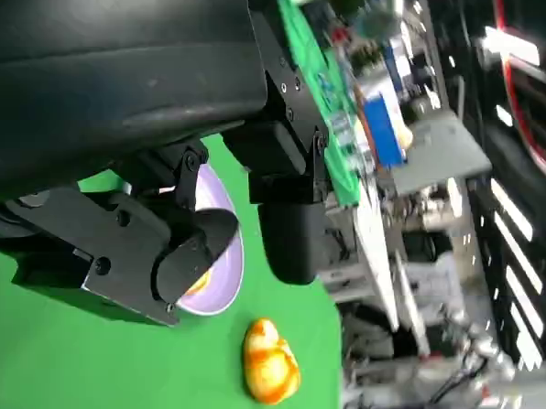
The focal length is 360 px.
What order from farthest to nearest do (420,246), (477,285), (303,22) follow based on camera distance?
(477,285), (420,246), (303,22)

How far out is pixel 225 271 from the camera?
17.82 inches

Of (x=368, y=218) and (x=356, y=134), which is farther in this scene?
(x=368, y=218)

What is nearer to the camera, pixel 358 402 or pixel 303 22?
pixel 303 22

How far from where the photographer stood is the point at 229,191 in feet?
1.790

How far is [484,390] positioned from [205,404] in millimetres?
2603

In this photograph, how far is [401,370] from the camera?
2630mm

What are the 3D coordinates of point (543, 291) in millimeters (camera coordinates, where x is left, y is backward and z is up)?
(-3603, -4720, -1163)

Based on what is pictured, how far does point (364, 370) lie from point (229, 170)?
9.185 ft

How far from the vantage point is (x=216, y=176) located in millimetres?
474

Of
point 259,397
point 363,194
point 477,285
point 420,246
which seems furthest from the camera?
point 477,285

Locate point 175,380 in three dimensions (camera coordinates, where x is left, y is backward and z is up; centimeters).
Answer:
(9.1, -33.4, -16.5)

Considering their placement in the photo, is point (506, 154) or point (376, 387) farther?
point (506, 154)

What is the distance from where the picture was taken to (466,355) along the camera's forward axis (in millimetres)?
2405

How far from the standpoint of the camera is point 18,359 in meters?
0.220

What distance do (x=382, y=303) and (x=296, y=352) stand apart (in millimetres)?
970

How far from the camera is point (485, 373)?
230.9 cm

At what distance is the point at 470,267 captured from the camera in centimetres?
519.4

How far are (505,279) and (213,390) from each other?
18.867ft

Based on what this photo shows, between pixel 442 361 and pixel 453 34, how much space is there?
5494 mm

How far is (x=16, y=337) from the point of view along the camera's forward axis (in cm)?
22.3

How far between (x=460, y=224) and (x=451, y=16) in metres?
3.382

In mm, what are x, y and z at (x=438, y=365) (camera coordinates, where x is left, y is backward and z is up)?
(-1160, -2494, -1137)
